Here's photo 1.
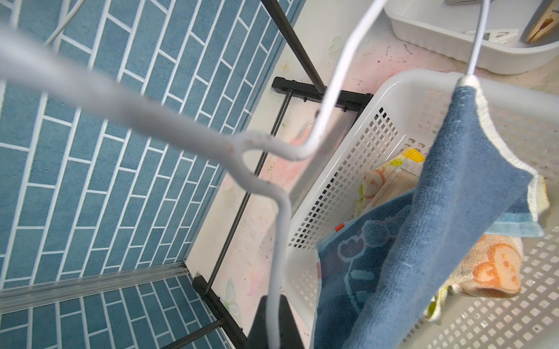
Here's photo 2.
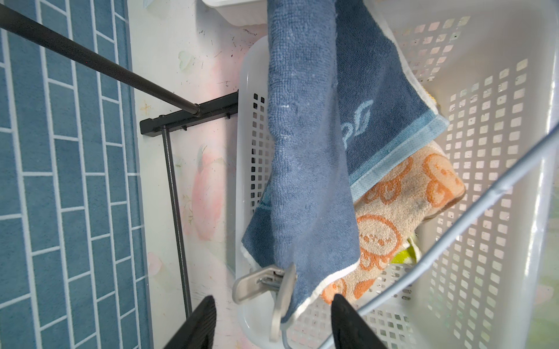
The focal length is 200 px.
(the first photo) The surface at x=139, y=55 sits 36 cm from the camera.
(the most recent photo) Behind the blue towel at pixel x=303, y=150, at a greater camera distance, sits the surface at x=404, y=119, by 9 cm.
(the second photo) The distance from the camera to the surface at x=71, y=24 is 36 cm.
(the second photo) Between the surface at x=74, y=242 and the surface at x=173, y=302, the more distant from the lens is the surface at x=173, y=302.
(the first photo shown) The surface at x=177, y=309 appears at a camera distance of 60 cm.
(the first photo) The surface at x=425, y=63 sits 33 cm from the camera.
